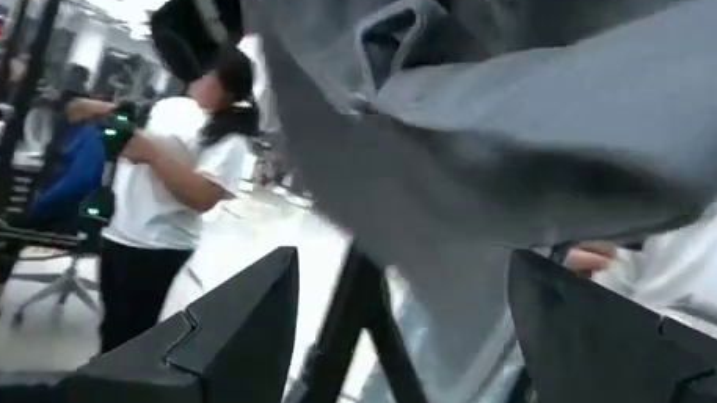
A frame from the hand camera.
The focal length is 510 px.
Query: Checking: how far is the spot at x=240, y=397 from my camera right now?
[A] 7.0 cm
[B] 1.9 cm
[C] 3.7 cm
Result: [A] 7.0 cm
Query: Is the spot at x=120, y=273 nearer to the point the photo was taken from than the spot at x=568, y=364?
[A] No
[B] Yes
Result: [A] No
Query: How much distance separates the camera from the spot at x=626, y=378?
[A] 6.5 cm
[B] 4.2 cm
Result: [A] 6.5 cm
